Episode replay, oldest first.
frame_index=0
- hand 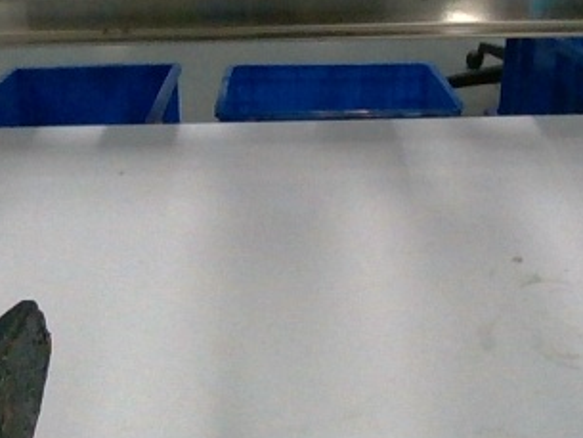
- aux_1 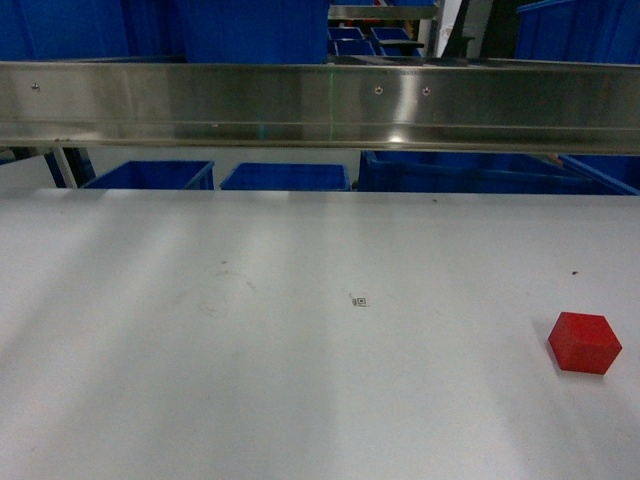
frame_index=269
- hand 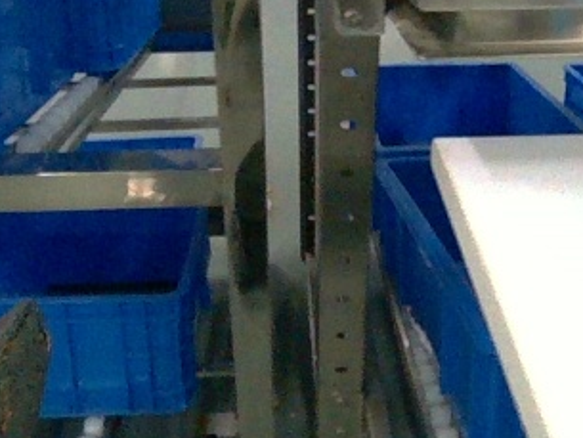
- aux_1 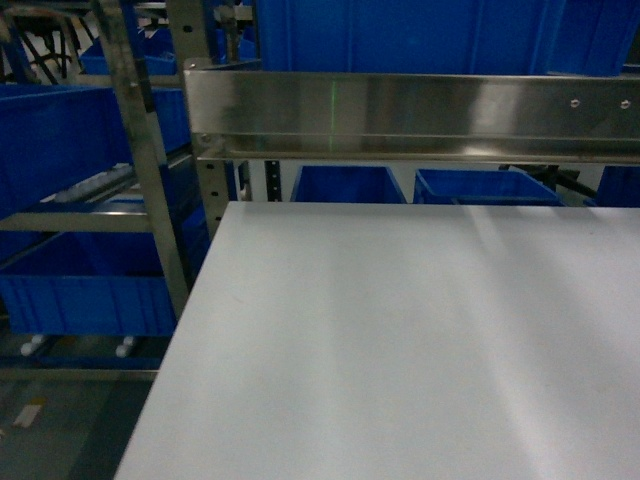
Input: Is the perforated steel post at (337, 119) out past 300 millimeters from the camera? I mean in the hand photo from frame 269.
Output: yes
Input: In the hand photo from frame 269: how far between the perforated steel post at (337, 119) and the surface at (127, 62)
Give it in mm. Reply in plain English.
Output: The perforated steel post at (337, 119) and the surface at (127, 62) are 437 millimeters apart.
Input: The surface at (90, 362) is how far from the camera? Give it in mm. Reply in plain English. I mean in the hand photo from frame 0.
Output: Along the camera's viewing axis, the surface at (90, 362) is 384 millimeters out.
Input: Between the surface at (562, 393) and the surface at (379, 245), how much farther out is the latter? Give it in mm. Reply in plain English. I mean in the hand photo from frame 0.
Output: Along the viewing axis, the surface at (379, 245) lies beyond the surface at (562, 393) by 97 millimeters.
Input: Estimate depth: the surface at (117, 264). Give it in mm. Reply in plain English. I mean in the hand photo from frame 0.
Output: Relative to the camera, the surface at (117, 264) sits at a depth of 449 millimeters.
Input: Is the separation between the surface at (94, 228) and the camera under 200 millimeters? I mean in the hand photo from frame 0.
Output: no
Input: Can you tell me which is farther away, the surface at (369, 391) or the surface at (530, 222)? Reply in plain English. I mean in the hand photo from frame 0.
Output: Depth comparison of the surface at (369, 391) and the surface at (530, 222): the farther is the surface at (530, 222).
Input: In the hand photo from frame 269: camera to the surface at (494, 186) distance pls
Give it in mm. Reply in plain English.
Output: The depth of the surface at (494, 186) is 526 millimeters.
